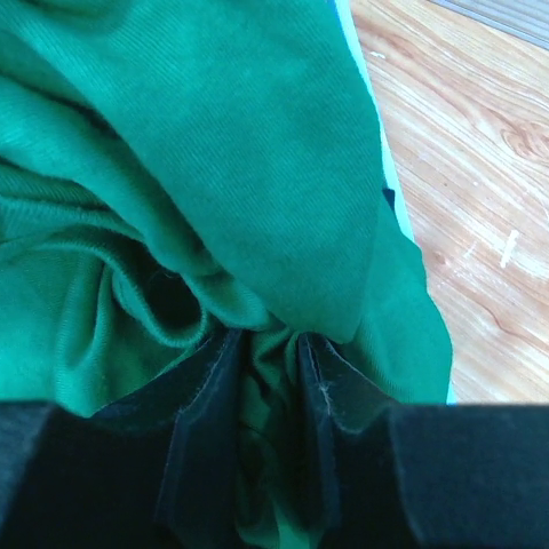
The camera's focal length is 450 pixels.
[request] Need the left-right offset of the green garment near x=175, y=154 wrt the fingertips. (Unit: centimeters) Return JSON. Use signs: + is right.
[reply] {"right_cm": -2.4}
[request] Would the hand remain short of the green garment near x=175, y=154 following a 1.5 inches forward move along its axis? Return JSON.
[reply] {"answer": false}
